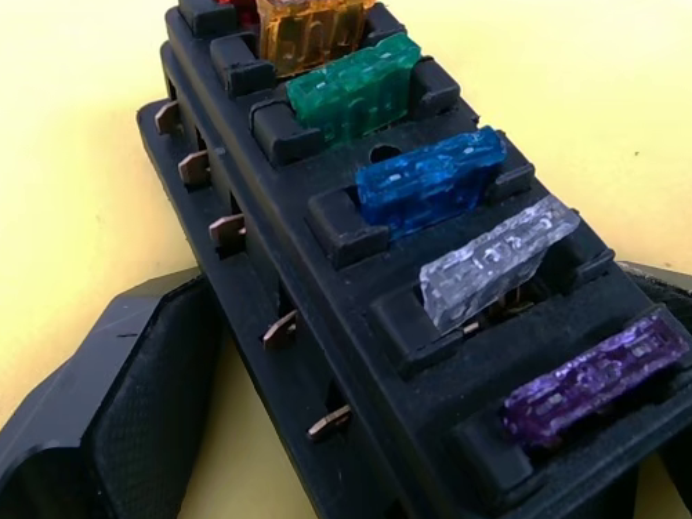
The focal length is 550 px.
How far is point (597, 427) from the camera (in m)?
0.06
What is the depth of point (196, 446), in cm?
8.4
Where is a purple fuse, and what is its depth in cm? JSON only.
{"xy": [564, 396], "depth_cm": 6.0}
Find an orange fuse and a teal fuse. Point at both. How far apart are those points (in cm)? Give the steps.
Orange fuse: at (311, 18), depth ~ 9.6 cm
Teal fuse: at (351, 97), depth ~ 8.5 cm
Offset in the image plane ~ 1.8 cm
Depth offset = 9.6 - 8.5 = 1.1 cm
Total distance = sqrt(offset in the image plane**2 + depth offset**2) = sqrt(1.8**2 + 1.1**2) = 2.1 cm
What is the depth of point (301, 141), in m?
0.08
